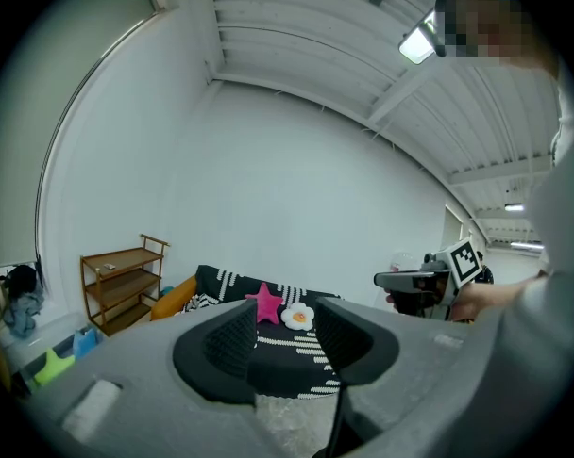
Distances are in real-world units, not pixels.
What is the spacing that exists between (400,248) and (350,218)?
961 millimetres

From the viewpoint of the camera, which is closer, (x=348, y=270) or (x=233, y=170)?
(x=233, y=170)

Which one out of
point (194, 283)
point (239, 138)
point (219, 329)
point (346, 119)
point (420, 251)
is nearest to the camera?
point (219, 329)

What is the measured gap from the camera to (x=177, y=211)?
4.061ft

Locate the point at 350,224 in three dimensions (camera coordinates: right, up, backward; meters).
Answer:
(0.725, 0.049, -1.536)

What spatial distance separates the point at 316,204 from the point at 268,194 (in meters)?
0.51

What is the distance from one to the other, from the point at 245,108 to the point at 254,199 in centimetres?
110.2

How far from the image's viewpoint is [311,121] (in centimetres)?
144.6

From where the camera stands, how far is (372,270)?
5.213ft

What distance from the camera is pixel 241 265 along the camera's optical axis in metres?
1.35

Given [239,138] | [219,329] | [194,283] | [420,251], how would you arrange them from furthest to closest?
[420,251], [239,138], [194,283], [219,329]

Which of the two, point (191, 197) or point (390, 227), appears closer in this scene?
point (191, 197)

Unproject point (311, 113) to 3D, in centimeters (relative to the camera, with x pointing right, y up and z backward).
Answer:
(28.4, 141.3, -144.4)

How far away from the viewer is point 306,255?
4.780 ft

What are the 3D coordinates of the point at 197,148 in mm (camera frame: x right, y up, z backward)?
(-940, 847, -1249)

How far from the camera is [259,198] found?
4.517 feet

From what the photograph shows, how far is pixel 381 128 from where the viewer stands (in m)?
1.39

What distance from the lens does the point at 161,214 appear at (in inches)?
47.43

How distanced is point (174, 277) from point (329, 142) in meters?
2.29

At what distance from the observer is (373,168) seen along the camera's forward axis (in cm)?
158.5

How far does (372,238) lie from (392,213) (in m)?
0.49

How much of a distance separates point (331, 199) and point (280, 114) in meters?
1.16
